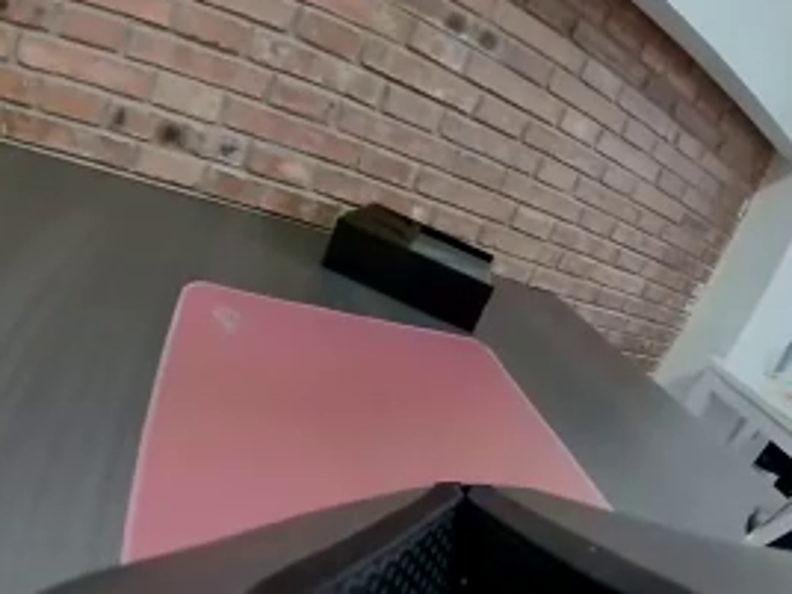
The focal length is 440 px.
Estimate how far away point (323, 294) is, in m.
0.562
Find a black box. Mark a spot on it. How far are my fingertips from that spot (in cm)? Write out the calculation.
Where the fingertips would meet: at (488, 477), depth ≈ 11.0 cm
Black box: at (412, 264), depth ≈ 63.3 cm
Ahead = object depth − fingertip depth = 63.3 − 11.0 = 52.3 cm
Right of the fingertips ≈ -7.4 cm
Down from the fingertips ≈ -6.6 cm
Straight-line distance = √(ahead² + right² + down²) = √(52.3² + (-7.4)² + (-6.6)²) = 53.2 cm
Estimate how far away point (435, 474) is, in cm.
34.8
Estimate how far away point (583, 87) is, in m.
0.887
